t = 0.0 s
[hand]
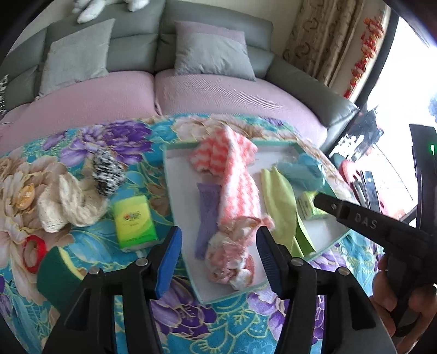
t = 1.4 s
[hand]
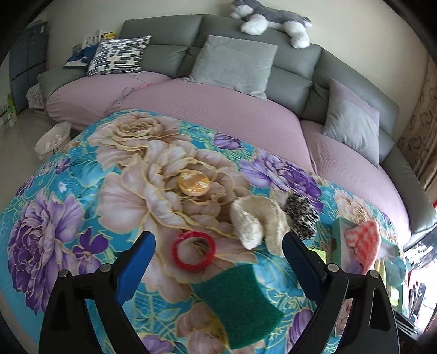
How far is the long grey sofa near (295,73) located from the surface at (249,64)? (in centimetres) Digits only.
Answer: 31.7
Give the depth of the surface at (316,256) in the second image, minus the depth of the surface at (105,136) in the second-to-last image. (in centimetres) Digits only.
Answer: -20.0
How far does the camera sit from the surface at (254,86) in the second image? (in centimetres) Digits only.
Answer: 67.4
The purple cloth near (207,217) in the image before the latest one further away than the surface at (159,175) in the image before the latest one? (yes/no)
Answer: no
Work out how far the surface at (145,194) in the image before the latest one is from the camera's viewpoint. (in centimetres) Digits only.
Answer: 22.6
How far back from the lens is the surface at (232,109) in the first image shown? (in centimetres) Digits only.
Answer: 47.5
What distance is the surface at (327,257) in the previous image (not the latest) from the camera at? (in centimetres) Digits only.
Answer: 22.4
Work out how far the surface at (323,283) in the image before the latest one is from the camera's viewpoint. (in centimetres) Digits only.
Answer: 6.1
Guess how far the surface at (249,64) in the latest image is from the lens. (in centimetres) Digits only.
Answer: 64.9
